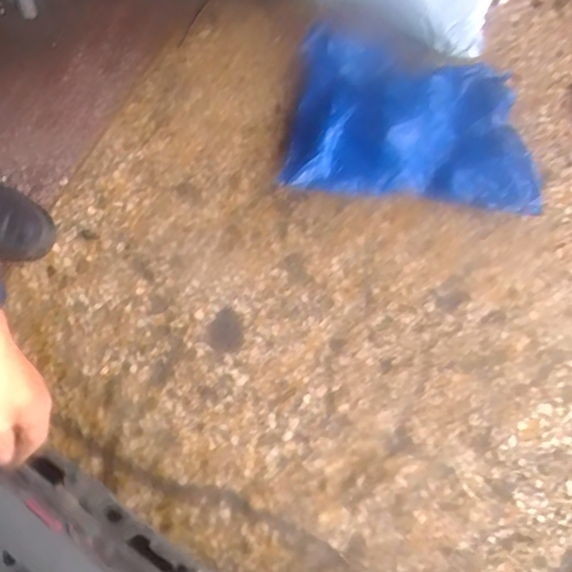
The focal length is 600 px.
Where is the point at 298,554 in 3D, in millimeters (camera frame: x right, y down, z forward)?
(17, 364, 820)

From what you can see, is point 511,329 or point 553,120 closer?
point 511,329

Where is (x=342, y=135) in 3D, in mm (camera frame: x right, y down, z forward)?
(83, -224, 896)

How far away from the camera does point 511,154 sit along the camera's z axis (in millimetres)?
919

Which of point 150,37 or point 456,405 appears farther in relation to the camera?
point 150,37

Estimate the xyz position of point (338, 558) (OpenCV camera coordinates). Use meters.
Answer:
(0.071, 0.369, 0.818)

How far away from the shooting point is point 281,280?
0.898 meters

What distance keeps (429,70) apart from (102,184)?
538mm

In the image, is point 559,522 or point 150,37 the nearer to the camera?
point 559,522

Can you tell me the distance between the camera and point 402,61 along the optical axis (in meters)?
0.944

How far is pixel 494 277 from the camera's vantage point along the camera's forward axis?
894 mm

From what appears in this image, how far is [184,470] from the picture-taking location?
0.843 meters

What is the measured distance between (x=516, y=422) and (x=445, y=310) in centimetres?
18.6

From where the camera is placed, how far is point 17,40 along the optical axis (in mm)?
1019

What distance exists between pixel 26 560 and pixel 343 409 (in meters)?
0.490

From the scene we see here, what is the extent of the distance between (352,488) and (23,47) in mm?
882

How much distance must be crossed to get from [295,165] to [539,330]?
433 mm

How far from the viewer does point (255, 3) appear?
98.7 cm

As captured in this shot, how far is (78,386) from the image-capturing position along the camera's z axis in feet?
2.862

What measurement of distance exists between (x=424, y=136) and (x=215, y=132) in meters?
0.320

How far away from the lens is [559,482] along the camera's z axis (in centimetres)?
83.2
